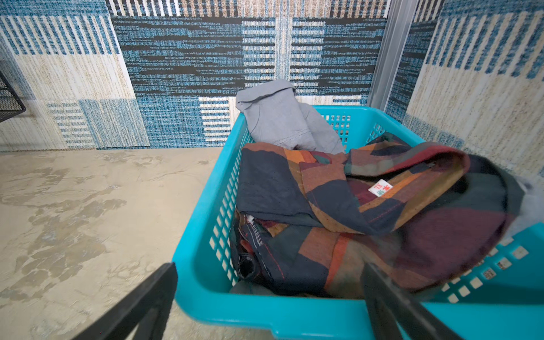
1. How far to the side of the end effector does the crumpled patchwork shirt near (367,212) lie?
0.093 metres to the right
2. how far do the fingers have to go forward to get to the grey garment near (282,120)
about 0.281 metres
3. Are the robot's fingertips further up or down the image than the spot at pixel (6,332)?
up
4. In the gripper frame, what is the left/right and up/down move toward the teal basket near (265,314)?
0.001 metres to the left / 0.014 metres down
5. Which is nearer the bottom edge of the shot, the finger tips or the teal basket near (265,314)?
the teal basket near (265,314)
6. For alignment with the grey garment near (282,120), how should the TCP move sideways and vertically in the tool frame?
0.029 metres to the right / 0.004 metres up
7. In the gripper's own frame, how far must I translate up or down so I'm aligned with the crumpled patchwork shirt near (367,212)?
0.025 metres down
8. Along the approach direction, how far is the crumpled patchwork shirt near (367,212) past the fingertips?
about 0.077 metres
